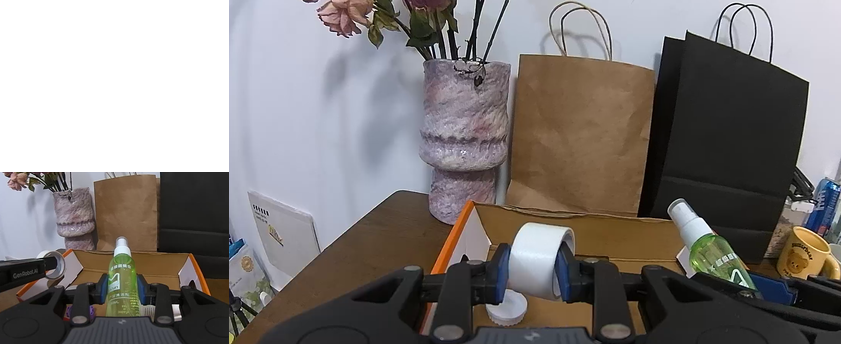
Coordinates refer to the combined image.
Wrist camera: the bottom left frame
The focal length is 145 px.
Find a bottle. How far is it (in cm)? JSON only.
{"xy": [122, 277], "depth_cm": 12.4}
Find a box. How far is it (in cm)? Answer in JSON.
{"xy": [141, 258], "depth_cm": 36.4}
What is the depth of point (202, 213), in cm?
30.1
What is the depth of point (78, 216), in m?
0.417
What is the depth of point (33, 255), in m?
0.749
